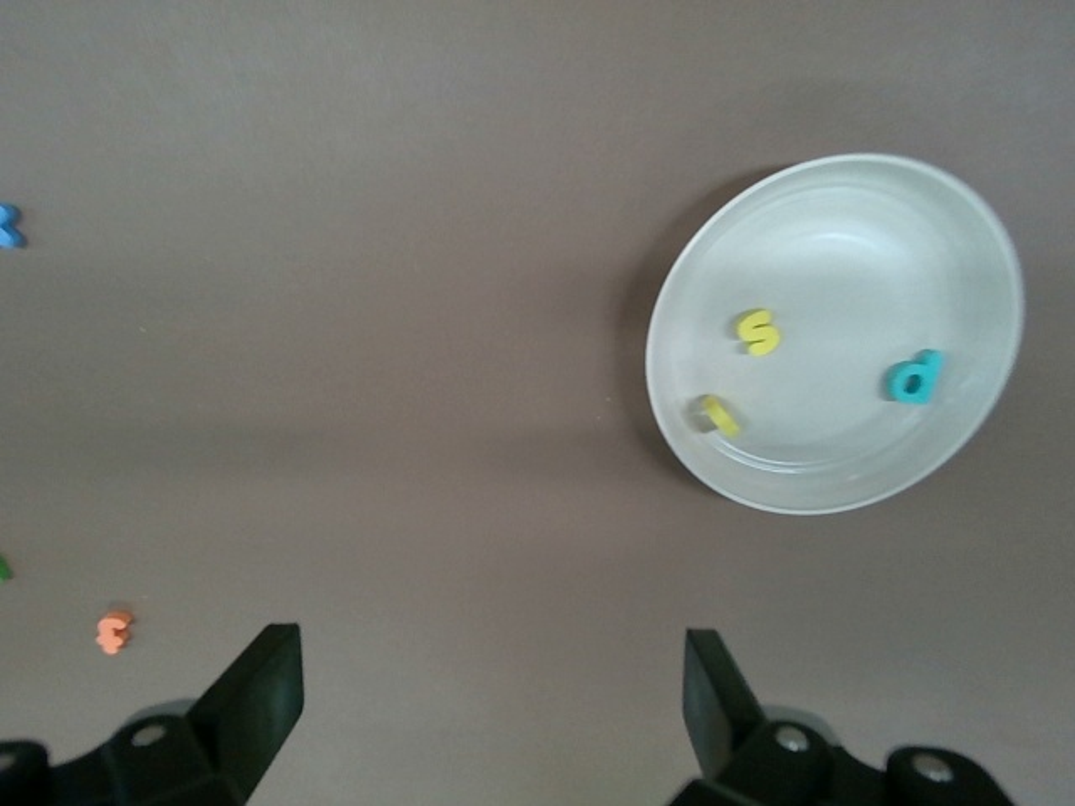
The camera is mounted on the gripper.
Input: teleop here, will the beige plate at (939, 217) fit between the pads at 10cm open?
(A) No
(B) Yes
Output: A
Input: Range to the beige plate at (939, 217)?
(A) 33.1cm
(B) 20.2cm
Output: A
